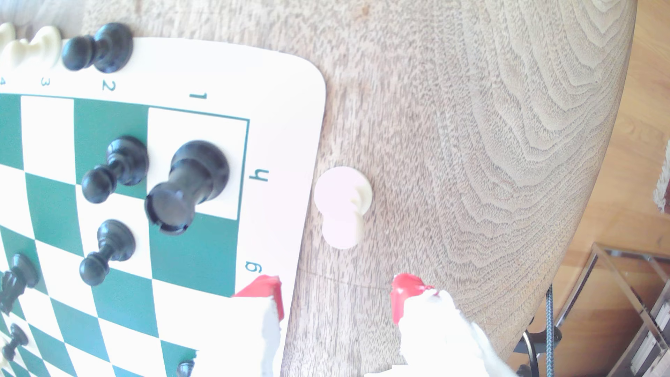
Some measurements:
- Depth of point (196, 120) from the viewer?
A: 6.8 centimetres
B: 13.1 centimetres
- B
- From where the camera stands, is point (444, 199) or point (643, 41) closer?
A: point (444, 199)
B: point (643, 41)
- A
- Report the depth value at point (600, 295).
A: 56.5 centimetres
B: 113.3 centimetres
- B
